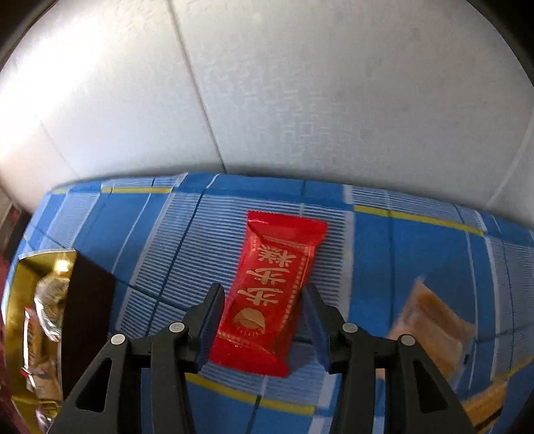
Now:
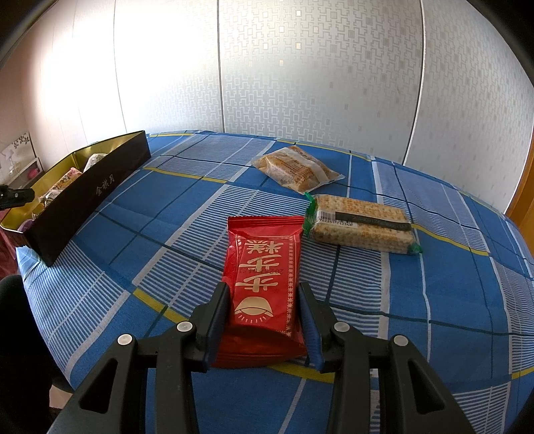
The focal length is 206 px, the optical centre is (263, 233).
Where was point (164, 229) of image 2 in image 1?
out of view
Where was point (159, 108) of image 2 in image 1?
[100, 138]
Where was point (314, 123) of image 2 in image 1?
[402, 147]
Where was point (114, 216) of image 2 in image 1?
out of view
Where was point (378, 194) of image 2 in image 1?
[496, 333]
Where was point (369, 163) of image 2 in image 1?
[485, 245]
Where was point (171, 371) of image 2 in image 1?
on the gripper
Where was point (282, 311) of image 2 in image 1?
on the gripper
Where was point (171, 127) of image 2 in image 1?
[129, 162]
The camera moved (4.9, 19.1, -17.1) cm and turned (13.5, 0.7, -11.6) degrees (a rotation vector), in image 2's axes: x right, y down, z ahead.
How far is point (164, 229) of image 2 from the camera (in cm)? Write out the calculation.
Same point in image 1: out of view, so can't triangulate
Depth by eye: about 17.3 cm
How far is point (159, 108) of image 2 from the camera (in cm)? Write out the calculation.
Same point in image 1: (100, 138)
Lens distortion: too large to triangulate
Depth by eye: about 41.9 cm
